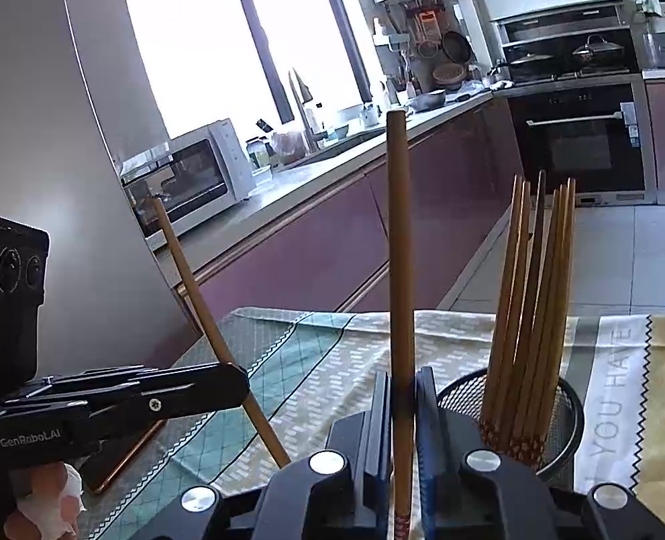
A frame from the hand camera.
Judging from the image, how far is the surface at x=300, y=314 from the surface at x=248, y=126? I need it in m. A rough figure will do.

Just about 1.4 meters.

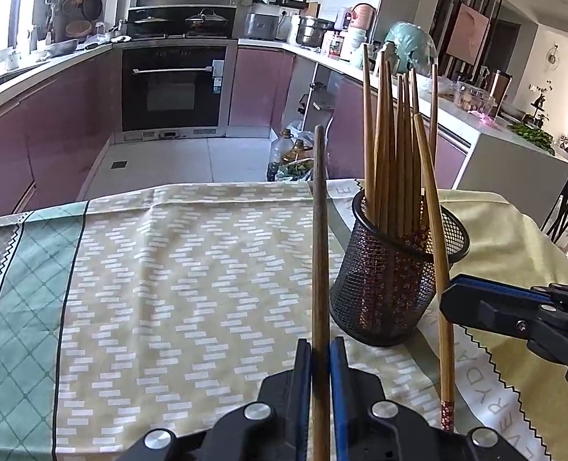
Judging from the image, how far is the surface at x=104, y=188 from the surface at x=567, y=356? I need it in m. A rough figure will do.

Just about 2.0 meters.

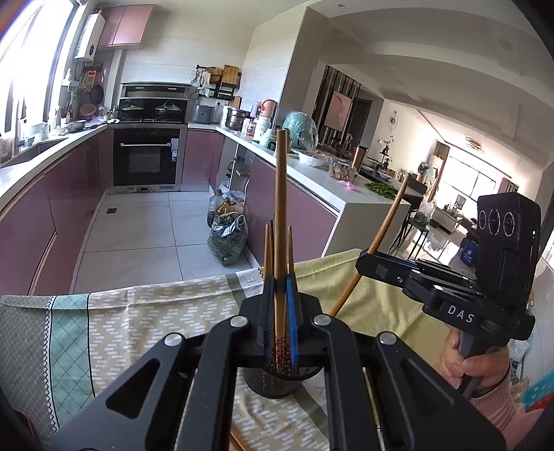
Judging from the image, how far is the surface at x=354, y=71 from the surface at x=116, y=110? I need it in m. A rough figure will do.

Just about 3.7 meters.

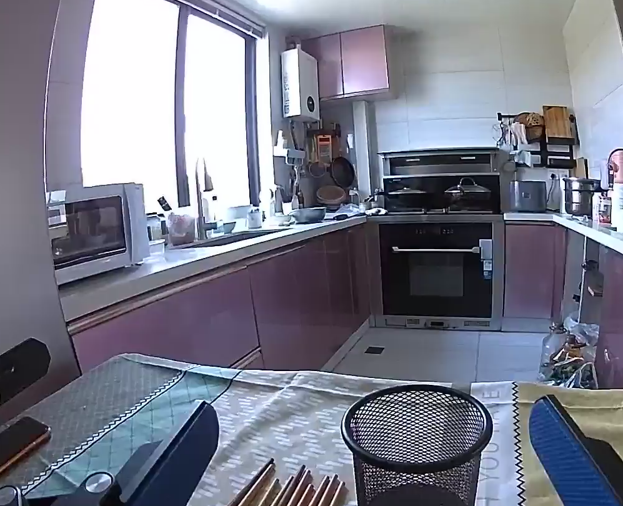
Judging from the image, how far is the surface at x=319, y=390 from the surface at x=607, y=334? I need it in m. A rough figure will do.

Just about 1.2 meters.

